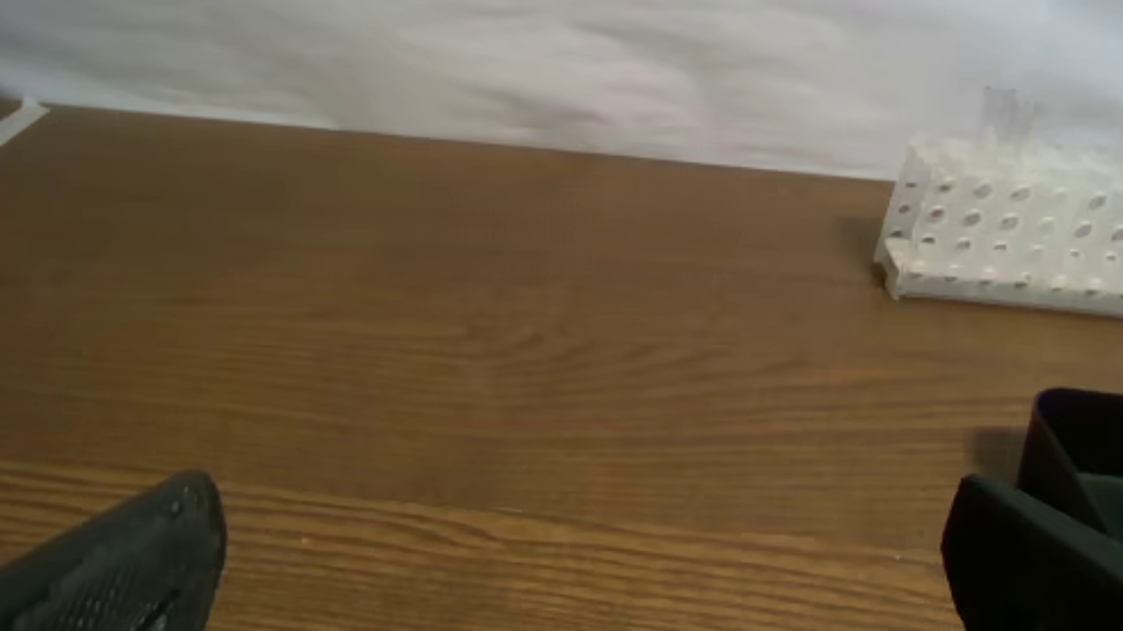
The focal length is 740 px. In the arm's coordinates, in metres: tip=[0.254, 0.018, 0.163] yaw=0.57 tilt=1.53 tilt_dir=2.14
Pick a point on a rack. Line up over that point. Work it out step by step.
Rack: at (1053, 227)
Spot straight below the gripper: below the image
Offset right in the image: about 0.269 m
Offset up in the image: about 0.340 m
Image right, in the arm's axes = (cos(yaw), sin(yaw)) = (cos(0.57), sin(0.57)) = (0.842, 0.540)
Image up, in the arm's axes = (-sin(yaw), cos(yaw)) = (-0.540, 0.842)
Move = offset right * image right + offset up * image up = 0.269 * (0.842, 0.540) + 0.340 * (-0.540, 0.842) = (0.043, 0.432) m
Target = tip + move = (0.254, 0.018) + (0.043, 0.432) = (0.297, 0.450) m
Length of the move = sqrt(0.043^2 + 0.432^2) = 0.434 m
Lined up before moving (within 0.02 m)? 0.434 >= 0.02, so no
